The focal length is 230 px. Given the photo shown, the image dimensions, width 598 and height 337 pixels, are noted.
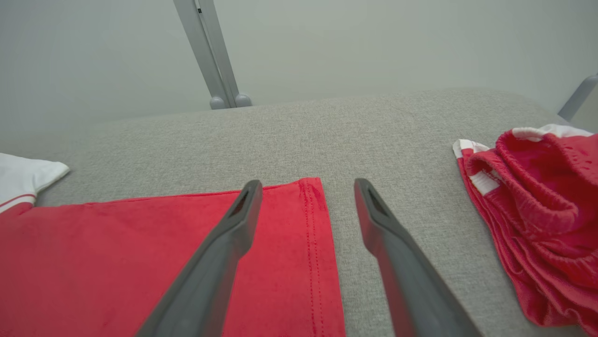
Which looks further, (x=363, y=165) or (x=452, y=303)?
(x=363, y=165)

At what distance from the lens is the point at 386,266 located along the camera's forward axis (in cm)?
7.2

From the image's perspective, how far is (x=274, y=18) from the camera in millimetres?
481

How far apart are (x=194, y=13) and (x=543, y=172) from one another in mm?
599

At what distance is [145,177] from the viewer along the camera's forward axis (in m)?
0.222

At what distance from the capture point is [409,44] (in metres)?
0.520

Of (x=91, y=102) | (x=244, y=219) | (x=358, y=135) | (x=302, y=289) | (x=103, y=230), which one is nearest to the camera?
(x=244, y=219)

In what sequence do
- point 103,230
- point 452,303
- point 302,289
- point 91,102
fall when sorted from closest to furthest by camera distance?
point 452,303, point 302,289, point 103,230, point 91,102

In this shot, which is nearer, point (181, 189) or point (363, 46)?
point (181, 189)

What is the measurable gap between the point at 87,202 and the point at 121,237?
68 millimetres

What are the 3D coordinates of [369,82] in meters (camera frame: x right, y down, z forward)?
(0.182, -0.216, 0.585)

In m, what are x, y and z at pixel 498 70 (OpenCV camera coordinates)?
(0.508, -0.245, 0.564)

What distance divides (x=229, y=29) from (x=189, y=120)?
300mm

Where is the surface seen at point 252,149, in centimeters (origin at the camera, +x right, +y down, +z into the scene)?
(-4.8, -1.9, 24.3)

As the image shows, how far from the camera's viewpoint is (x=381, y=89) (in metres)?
0.598

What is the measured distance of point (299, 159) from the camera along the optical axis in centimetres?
22.6

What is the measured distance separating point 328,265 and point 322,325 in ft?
0.113

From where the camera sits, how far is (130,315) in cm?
13.8

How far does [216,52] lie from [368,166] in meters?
0.483

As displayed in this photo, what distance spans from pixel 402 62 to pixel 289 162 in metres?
0.486

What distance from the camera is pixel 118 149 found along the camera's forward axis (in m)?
0.263

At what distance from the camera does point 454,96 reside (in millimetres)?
306

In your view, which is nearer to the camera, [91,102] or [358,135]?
[358,135]
